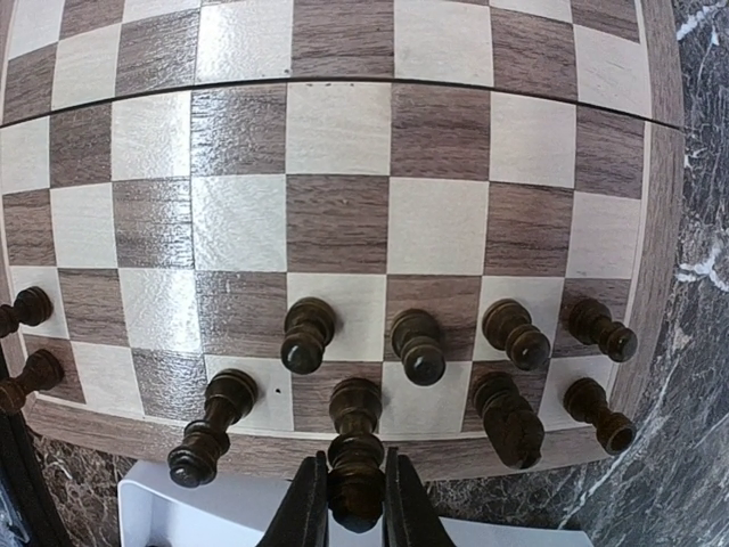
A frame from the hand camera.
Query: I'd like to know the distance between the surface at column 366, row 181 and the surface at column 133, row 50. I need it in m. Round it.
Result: 0.09
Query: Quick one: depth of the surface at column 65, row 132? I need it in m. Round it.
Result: 0.11
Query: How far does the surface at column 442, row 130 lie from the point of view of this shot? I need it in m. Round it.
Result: 0.11
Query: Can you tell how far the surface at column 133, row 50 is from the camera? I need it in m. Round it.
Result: 0.10
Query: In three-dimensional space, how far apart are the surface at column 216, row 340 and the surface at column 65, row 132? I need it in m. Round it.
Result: 0.09
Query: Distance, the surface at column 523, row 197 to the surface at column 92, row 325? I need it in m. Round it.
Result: 0.16
